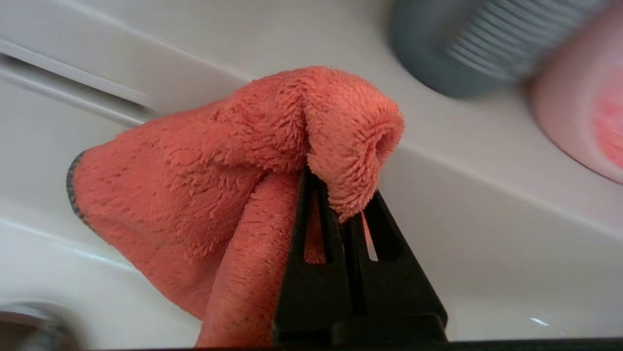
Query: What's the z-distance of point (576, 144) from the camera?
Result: 0.154 m.
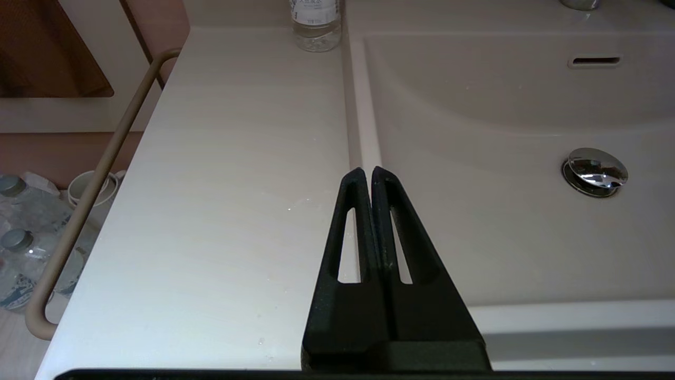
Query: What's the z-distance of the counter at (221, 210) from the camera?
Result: 0.302 m.
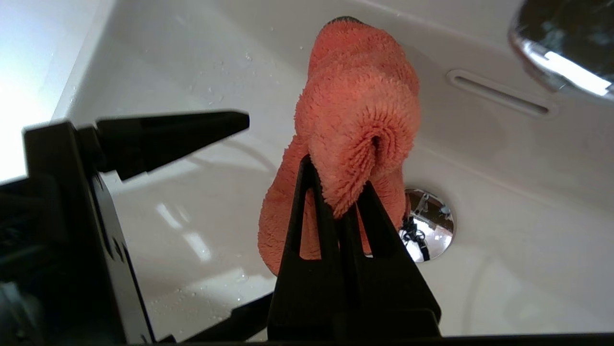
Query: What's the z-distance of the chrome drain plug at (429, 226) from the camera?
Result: 0.266 m.
